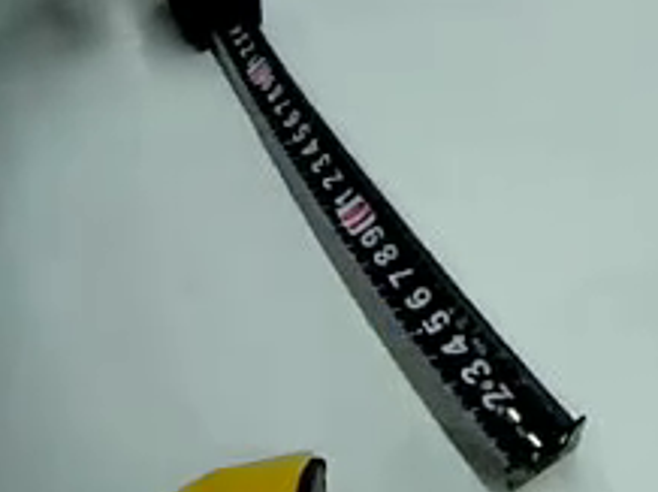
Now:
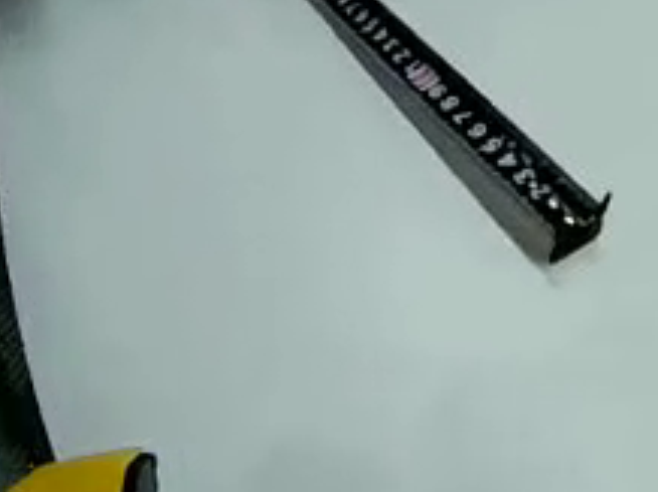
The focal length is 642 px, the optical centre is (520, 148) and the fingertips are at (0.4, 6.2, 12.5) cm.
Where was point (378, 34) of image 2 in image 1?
[306, 141]
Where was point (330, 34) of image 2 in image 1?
[256, 140]
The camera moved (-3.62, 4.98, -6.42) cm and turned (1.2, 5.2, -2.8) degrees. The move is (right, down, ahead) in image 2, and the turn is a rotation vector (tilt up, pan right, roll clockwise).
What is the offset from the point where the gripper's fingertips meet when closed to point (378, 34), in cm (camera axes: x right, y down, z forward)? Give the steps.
In image 1: (306, 141)
Lens distortion: small
Without the rotation = (306, 141) rotated by (-1.2, -5.2, 2.8) degrees = (239, 142)
Disparity in x = 239 - 378 = -139 px
Pixels from centre = 239 - 520 = -281 px
Depth = (focal length * move right - pixels from centre * move ahead) / disparity = (642 * (-3.62) - (-281) * (-6.42)) / (-139) = (-2324.04 - 1804.02) / (-139) = -4128.06 / (-139) = 29.7 cm
Right of the camera: about -6.7 cm
Down from the camera: about -5.4 cm
From the fingertips = (right, down, depth) - fingertips = (-6.7, -5.4, 29.7) - (0.4, 6.2, 12.5) = (-7.1, -11.6, 17.2) cm
If I closed now, would that point be between the fingertips? no
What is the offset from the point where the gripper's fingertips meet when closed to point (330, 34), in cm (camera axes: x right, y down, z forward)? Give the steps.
In image 1: (256, 140)
Lens distortion: significant, but it mostly cancels in the depth
Without the rotation = (256, 140) rotated by (-1.2, -5.2, 2.8) degrees = (186, 138)
Disparity in x = 186 - 330 = -144 px
Pixels from centre = 186 - 520 = -334 px
Depth = (focal length * move right - pixels from centre * move ahead) / disparity = (642 * (-3.62) - (-334) * (-6.42)) / (-144) = (-2324.04 - 2144.28) / (-144) = -4468.32 / (-144) = 31.0 cm
Right of the camera: about -9.6 cm
Down from the camera: about -5.7 cm
From the fingertips = (right, down, depth) - fingertips = (-9.6, -5.7, 31.0) - (0.4, 6.2, 12.5) = (-10.0, -11.9, 18.5) cm
If I closed now, would that point be between the fingertips? no
